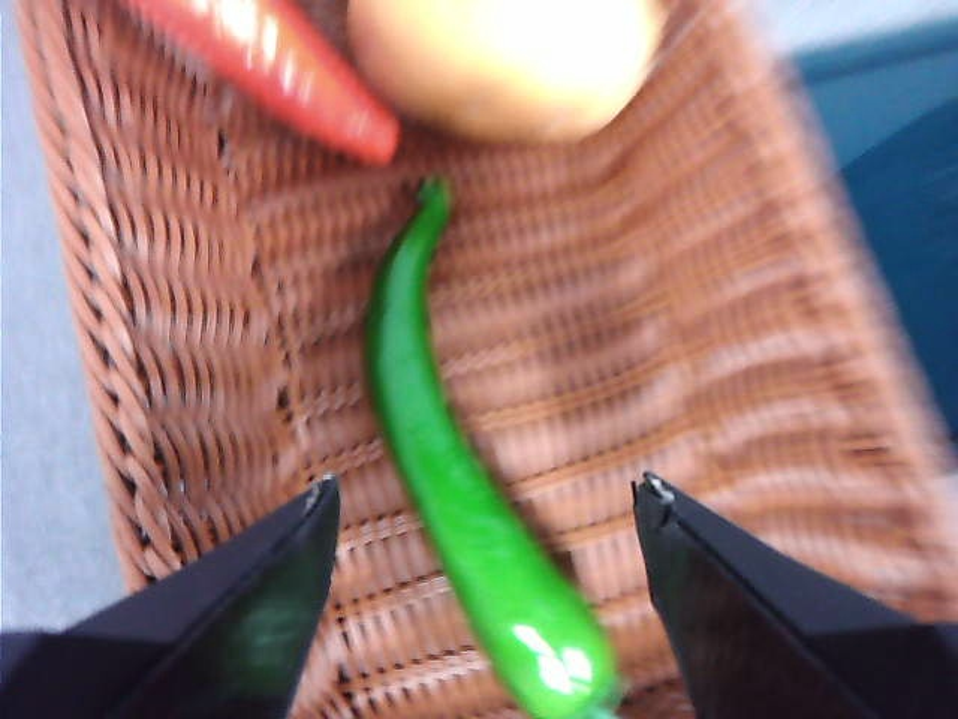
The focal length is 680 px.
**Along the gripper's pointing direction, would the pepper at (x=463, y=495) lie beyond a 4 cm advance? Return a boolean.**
true

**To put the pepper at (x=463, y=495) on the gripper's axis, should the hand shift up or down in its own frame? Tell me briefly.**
Move the gripper down.

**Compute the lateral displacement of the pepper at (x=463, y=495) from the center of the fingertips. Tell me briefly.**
About 0.8 cm to the left.

